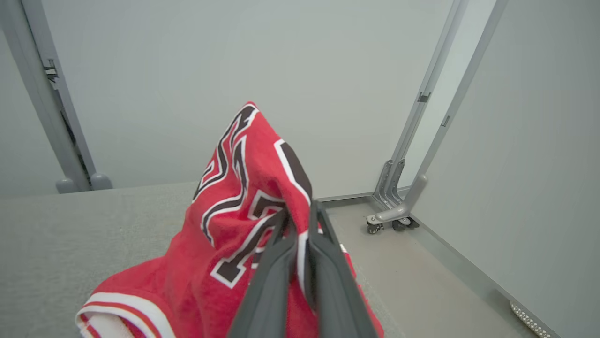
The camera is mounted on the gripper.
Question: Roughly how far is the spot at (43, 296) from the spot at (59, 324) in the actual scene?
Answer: That's roughly 3.7 cm.

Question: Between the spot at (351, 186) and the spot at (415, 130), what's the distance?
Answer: Just about 30.5 cm.

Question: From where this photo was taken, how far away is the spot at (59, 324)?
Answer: Close to 18.0 cm.

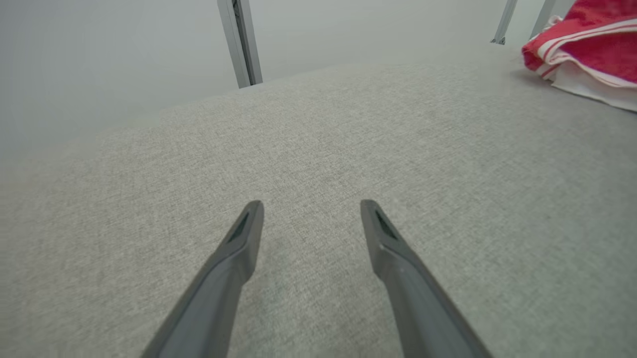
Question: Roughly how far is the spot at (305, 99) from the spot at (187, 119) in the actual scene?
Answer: That's roughly 11.8 cm.

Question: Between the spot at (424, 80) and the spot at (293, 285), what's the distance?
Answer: Just about 27.4 cm.

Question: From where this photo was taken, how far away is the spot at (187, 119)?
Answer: Close to 23.6 cm.

